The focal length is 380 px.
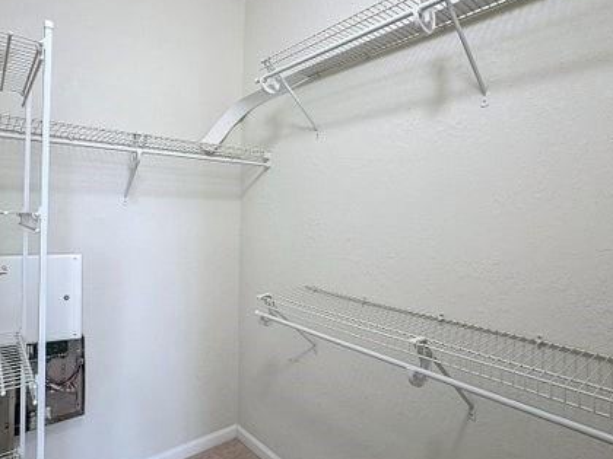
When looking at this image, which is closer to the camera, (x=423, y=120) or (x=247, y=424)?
(x=423, y=120)

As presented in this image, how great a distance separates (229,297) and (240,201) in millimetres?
593

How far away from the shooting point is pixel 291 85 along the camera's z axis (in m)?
1.88

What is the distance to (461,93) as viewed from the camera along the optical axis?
131cm

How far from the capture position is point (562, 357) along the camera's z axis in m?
1.13

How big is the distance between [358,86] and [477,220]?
77cm

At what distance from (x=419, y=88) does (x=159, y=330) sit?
174 cm

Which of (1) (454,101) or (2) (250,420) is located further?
(2) (250,420)

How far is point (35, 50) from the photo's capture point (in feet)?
3.52

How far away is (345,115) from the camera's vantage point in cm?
170

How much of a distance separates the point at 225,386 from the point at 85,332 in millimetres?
906

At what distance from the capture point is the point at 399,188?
1506 millimetres

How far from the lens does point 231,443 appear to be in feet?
7.68

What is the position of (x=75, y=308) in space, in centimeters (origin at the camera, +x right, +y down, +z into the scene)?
(-102, 34, 166)

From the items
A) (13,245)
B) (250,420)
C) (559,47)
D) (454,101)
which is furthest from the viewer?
(250,420)

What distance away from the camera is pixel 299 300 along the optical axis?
197 cm

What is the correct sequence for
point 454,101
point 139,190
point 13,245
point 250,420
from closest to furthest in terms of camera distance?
1. point 454,101
2. point 13,245
3. point 139,190
4. point 250,420

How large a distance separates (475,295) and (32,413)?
5.70 feet

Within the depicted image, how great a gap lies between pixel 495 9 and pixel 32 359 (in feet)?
6.91

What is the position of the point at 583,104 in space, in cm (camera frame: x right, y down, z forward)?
(75, -35, 106)

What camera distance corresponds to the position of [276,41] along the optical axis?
206cm

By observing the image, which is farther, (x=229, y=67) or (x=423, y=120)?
(x=229, y=67)

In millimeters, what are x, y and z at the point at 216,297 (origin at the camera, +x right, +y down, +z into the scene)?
(-543, 401, 2286)
